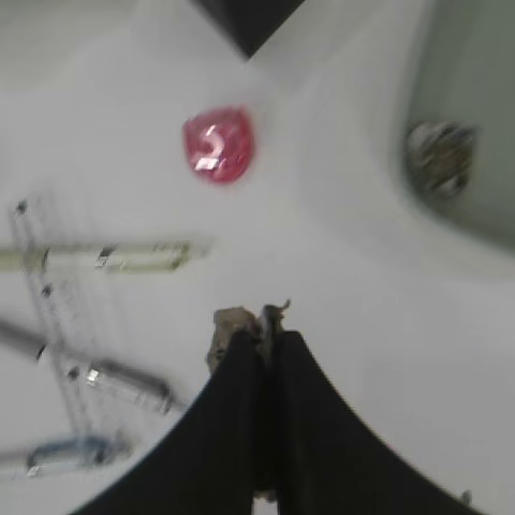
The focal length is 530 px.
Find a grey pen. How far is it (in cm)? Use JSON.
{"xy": [84, 453], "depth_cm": 31.7}
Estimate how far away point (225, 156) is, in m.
0.300
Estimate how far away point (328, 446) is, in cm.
7.4
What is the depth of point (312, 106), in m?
0.310
